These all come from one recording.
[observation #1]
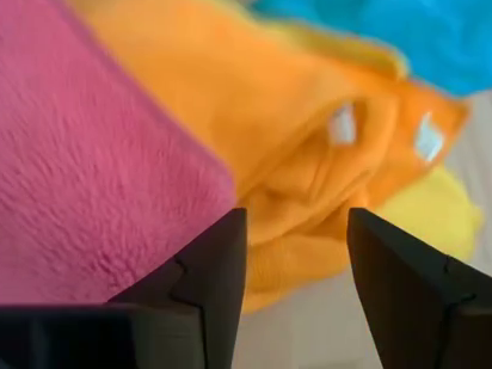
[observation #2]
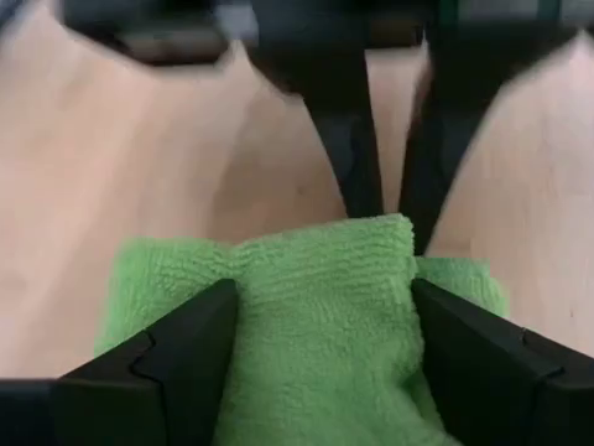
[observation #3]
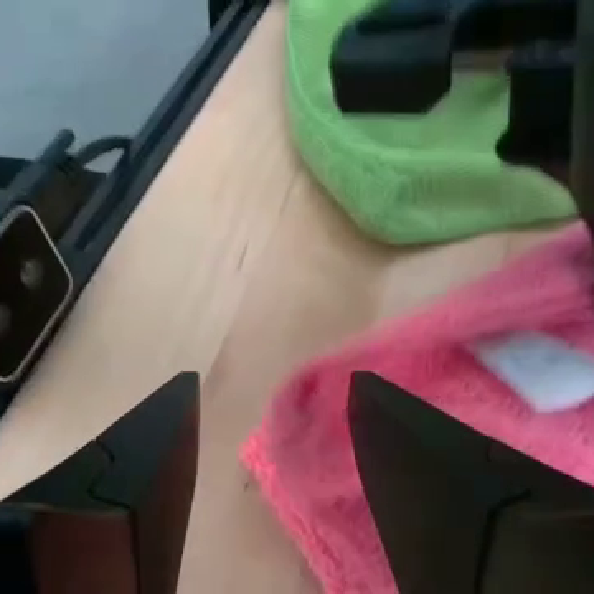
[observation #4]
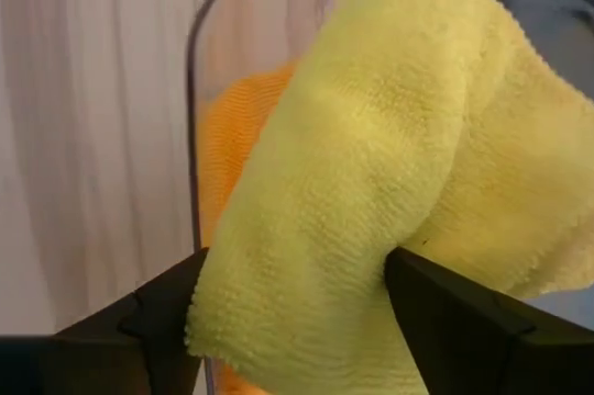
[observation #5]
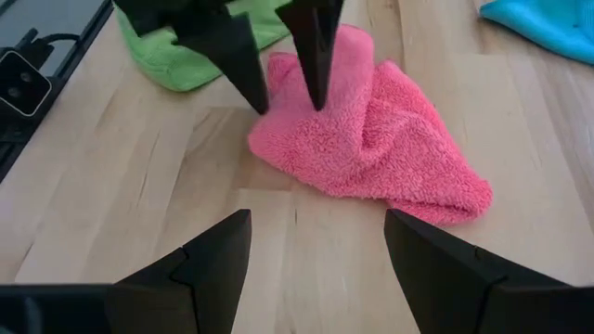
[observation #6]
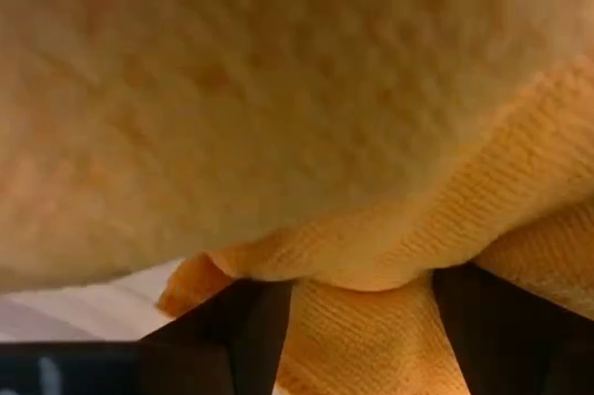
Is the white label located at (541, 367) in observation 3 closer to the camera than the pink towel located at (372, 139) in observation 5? yes
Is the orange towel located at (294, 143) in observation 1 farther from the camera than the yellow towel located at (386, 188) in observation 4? yes
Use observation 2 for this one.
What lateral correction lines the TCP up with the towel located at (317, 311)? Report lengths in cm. left by 0.4 cm
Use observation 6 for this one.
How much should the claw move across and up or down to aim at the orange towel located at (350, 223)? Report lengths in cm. left by 0.7 cm; up by 2.3 cm
